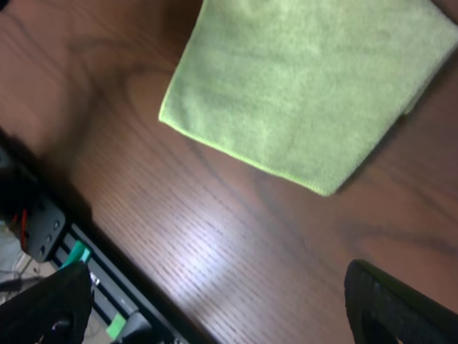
To point the jaws dead-on at the cloth @ x=302, y=73, how much should they move horizontally and vertically in the gripper's frame? I need it in inches. Use a full sentence.
Answer: To face the cloth @ x=302, y=73 head-on, the hand should translate 3.1 in right and 1.4 in up.
Measured only along the gripper's pointing direction, how far away from the fingertips is the cloth @ x=302, y=73? I need it in inches. Use a full sentence.
Answer: The approach depth from the fingertips to the cloth @ x=302, y=73 is about 8.6 in.
